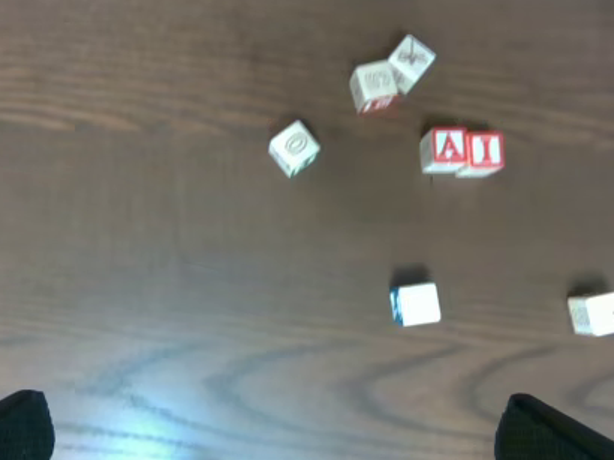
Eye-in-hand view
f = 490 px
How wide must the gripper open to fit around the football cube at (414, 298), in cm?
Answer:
3.5 cm
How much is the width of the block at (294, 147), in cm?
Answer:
3.6 cm
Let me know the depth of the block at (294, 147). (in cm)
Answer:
39.7 cm
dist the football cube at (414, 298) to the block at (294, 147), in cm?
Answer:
15.5 cm
